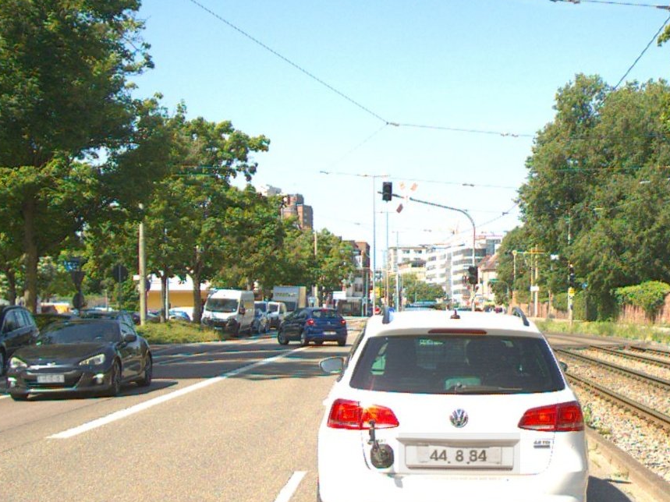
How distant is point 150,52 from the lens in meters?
35.9

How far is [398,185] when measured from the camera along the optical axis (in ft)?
172

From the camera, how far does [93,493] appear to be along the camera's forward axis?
33.1 feet

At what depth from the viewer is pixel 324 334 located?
47.5 m

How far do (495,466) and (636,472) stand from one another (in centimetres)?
441

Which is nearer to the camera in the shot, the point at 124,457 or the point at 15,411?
the point at 124,457

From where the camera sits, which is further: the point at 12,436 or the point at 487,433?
the point at 12,436

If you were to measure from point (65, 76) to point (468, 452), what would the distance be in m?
29.4

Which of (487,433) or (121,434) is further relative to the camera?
(121,434)

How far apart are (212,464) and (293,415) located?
5.59 metres

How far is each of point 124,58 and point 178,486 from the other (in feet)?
88.6

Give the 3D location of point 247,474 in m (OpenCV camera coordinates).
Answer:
(-0.76, 1.86, 11.08)

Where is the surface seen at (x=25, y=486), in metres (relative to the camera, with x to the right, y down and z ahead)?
(-2.50, 1.83, 10.43)

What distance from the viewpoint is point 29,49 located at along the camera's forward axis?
37221 mm

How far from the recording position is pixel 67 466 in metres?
11.8

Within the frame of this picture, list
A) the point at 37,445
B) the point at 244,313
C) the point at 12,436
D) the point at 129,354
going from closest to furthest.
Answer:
the point at 37,445 → the point at 12,436 → the point at 129,354 → the point at 244,313

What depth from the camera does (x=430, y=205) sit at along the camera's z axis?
52.9 metres

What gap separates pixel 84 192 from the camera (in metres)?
40.9

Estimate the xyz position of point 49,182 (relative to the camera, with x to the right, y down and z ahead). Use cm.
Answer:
(-959, -217, 4379)

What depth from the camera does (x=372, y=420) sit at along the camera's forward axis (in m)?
7.27

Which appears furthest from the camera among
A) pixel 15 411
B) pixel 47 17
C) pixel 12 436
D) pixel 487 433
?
pixel 47 17

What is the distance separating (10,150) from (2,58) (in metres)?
4.24

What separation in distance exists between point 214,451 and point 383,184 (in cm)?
4012
